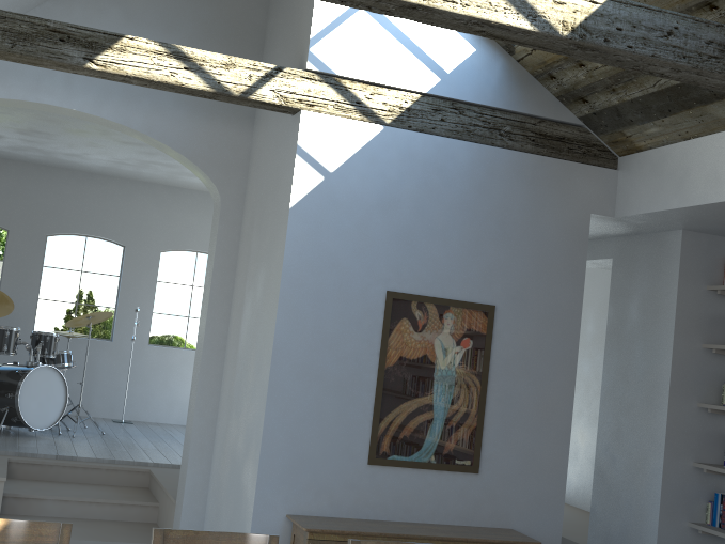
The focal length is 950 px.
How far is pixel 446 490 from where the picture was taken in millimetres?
5875

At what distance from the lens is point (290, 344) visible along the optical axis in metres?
5.57

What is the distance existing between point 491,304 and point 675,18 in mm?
2326

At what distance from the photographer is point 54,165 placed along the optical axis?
1110cm

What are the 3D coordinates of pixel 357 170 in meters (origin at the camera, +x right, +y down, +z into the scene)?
(-0.03, -0.62, 5.75)

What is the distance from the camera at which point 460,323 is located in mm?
5945

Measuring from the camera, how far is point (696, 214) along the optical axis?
19.4ft

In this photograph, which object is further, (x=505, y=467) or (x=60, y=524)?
(x=505, y=467)

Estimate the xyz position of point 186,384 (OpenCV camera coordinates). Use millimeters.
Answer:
(-2197, 1398, 11730)

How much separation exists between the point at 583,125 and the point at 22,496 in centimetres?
491

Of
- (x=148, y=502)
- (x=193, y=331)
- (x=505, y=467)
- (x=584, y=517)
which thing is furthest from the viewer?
(x=193, y=331)

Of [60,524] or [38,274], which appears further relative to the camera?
[38,274]

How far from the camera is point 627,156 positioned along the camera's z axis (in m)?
6.32

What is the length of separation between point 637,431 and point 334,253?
2611 millimetres

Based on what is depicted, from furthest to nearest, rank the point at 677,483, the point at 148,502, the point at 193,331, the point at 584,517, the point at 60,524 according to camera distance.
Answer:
1. the point at 193,331
2. the point at 584,517
3. the point at 148,502
4. the point at 677,483
5. the point at 60,524

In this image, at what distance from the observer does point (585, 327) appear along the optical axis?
935cm

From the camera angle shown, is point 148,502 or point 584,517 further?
point 584,517

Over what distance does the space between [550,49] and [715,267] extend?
121 inches

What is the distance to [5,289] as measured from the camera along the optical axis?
11026 millimetres

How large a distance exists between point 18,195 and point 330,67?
6682 mm

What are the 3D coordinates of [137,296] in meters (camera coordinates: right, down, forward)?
(-2.78, 0.30, 11.56)

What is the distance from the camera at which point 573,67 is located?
230 inches

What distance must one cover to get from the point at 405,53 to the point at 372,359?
1.90 meters
